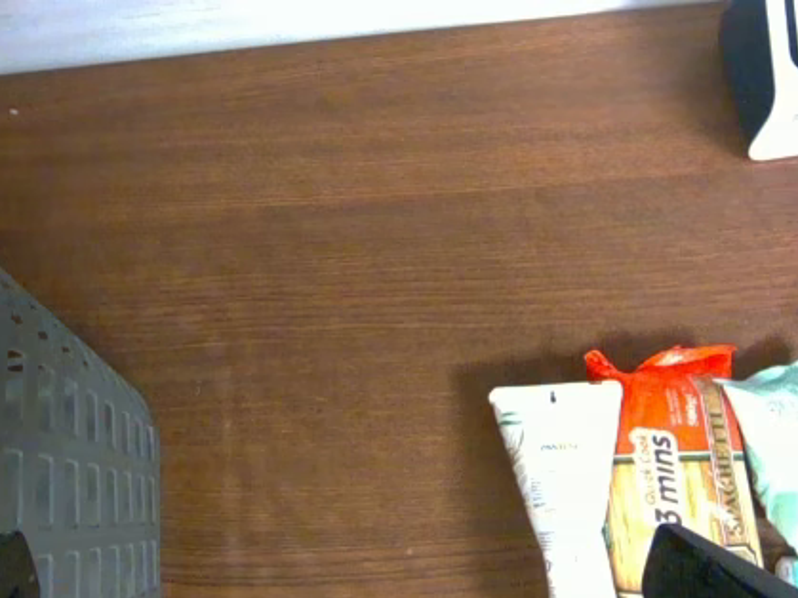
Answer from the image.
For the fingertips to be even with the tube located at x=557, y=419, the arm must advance 25 cm.
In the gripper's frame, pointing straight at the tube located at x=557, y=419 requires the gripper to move down.
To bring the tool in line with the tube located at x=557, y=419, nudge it right.
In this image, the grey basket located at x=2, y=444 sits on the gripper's left.
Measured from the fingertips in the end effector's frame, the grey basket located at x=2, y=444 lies 12 cm to the left, 5 cm down and 10 cm forward.
